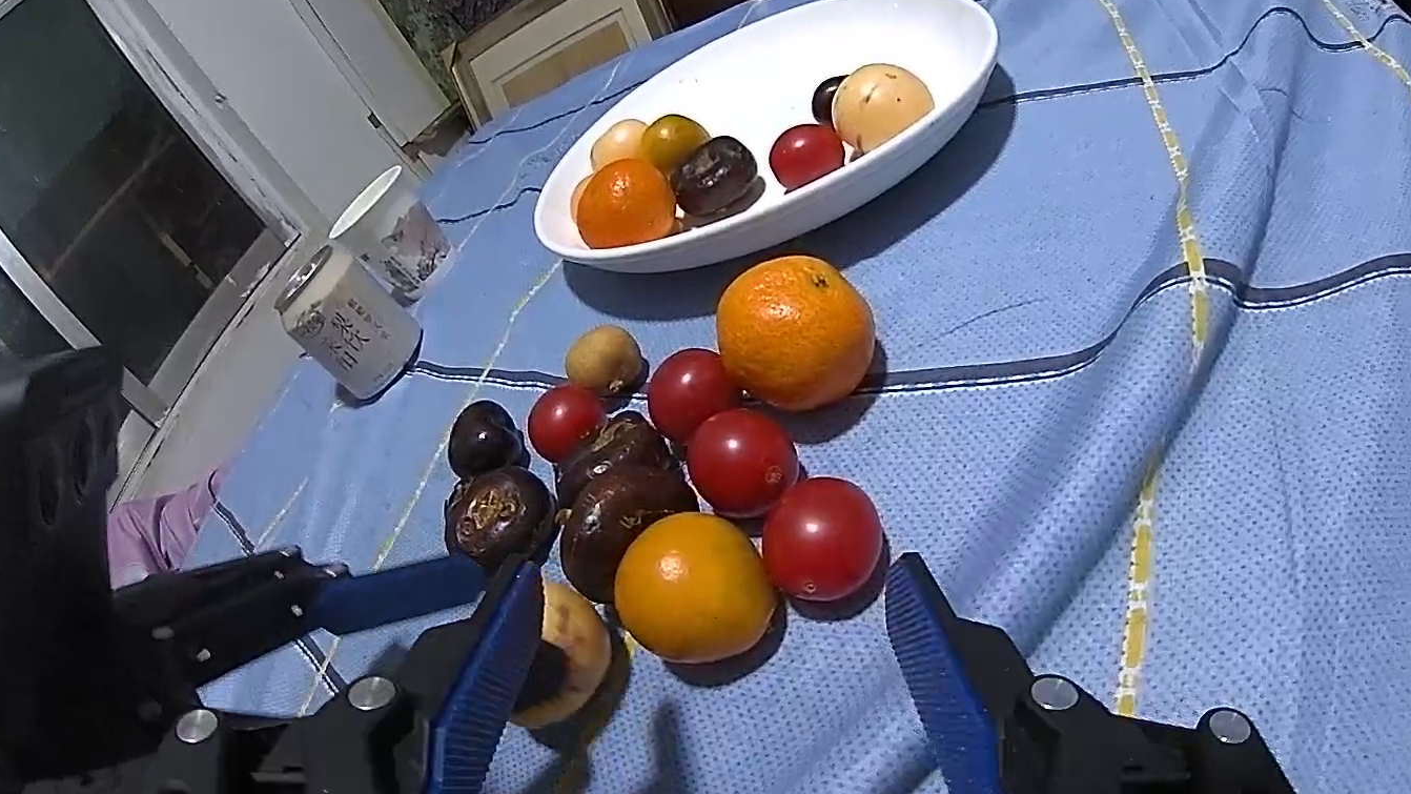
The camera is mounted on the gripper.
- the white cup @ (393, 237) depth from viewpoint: 40.7 centimeters
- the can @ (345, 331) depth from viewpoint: 34.3 centimeters
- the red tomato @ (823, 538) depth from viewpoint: 14.5 centimeters
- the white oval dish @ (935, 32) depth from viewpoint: 29.2 centimeters
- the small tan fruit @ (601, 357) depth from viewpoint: 23.6 centimeters
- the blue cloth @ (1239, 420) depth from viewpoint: 12.5 centimeters
